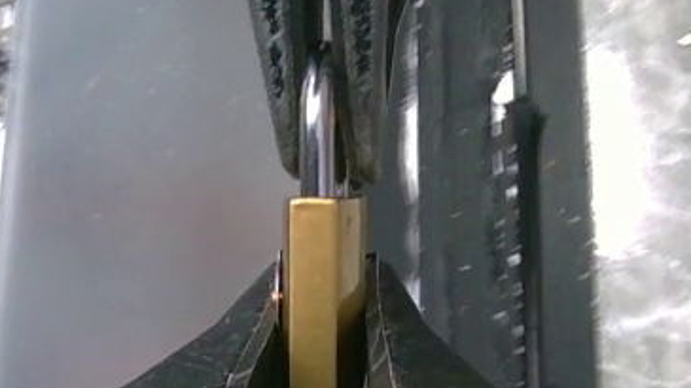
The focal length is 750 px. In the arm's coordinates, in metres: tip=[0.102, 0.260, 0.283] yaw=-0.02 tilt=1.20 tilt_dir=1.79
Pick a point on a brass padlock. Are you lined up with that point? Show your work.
Brass padlock: pixel (324, 222)
Where the gripper would land if lowered straight down: (638, 337)
Offset right in the picture ≈ 0.024 m (as if seen from straight overhead; perspective puts the point's pixel left of the landing spot)
Offset up in the picture ≈ 0.002 m
Picture right, in the arm's axes = (cos(yaw), sin(yaw)) = (cos(-0.02), sin(-0.02)) = (1.000, -0.020)
Picture up, in the arm's axes = (-sin(yaw), cos(yaw)) = (0.020, 1.000)
Move = offset right × picture right + offset up × picture up = 0.024 × (1.000, -0.020) + 0.002 × (0.020, 1.000) = (0.024, 0.002) m
Target = tip + move = (0.102, 0.260) + (0.024, 0.002) = (0.126, 0.262) m
Length of the move = √(0.024² + 0.002²) = 0.024 m
Lined up (within 0.02 m)? 0.024 ≥ 0.02, so no
